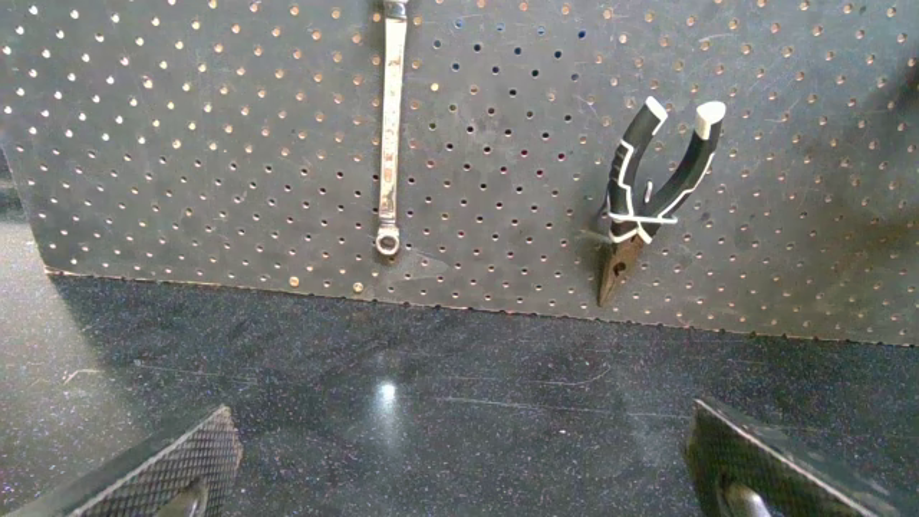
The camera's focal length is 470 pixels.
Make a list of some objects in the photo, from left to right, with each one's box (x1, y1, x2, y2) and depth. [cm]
1. black pegboard: [0, 0, 919, 343], 33.4 cm
2. silver wrench: [375, 0, 408, 256], 36.0 cm
3. black and white pliers: [597, 96, 727, 306], 30.9 cm

